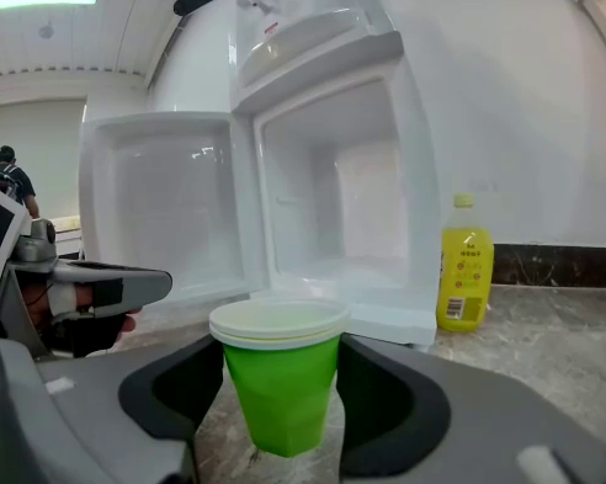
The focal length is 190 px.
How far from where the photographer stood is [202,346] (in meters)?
0.065

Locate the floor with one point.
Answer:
[586, 356]

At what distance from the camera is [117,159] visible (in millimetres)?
221

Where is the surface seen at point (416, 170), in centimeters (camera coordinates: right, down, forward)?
(13.8, -8.5, 20.2)

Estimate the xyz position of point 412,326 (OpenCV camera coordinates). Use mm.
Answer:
(129, 97, 193)

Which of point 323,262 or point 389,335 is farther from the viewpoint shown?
point 323,262

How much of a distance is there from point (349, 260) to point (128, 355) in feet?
1.282

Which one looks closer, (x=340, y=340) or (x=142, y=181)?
(x=340, y=340)

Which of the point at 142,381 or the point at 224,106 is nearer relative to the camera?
the point at 142,381

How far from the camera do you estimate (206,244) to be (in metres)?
0.315

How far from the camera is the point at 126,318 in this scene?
0.115m

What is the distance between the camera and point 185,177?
0.291 metres

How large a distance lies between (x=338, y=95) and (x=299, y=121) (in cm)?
9.3

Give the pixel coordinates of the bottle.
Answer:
[462, 283]

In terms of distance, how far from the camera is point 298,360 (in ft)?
0.219

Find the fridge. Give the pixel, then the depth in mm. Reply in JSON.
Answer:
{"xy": [323, 219], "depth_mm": 445}

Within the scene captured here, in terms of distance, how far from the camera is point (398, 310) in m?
0.224

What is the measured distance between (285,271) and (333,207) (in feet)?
0.628

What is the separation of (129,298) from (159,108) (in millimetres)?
3274

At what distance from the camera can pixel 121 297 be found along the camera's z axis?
98mm
